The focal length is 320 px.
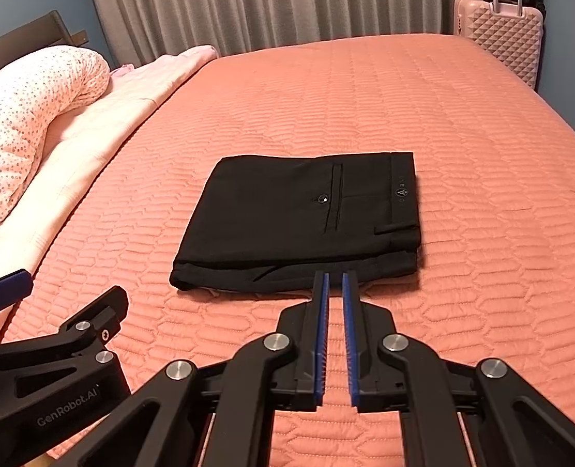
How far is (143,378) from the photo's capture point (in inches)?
12.49

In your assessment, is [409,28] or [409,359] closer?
[409,359]

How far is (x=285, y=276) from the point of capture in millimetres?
369

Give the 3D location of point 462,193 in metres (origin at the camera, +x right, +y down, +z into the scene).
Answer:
(0.254, -0.056, 0.414)

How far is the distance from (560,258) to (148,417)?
1.454 feet

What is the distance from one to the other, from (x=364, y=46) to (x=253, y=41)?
872 mm

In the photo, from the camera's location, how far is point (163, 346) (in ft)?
1.133

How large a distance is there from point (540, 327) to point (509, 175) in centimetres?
27.3

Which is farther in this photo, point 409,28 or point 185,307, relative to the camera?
point 409,28

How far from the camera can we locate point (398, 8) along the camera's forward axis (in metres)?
1.267

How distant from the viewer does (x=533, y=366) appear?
0.230 meters

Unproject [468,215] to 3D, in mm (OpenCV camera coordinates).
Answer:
(245, -21, 384)

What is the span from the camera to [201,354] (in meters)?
0.331

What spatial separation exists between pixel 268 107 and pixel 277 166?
0.976 feet

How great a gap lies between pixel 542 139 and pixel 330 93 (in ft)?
1.665

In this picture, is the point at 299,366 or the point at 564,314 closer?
the point at 299,366

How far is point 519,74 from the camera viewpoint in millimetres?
1041

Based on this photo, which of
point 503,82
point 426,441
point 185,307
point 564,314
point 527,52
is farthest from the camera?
point 527,52

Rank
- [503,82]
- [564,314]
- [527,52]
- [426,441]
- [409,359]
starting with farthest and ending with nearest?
[527,52], [503,82], [564,314], [409,359], [426,441]

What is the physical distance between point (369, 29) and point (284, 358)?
5.809 ft

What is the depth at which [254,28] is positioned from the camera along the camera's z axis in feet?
4.962

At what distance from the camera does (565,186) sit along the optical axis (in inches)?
14.50

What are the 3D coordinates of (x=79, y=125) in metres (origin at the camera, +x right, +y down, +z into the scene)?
(-0.713, -0.326, 0.853)
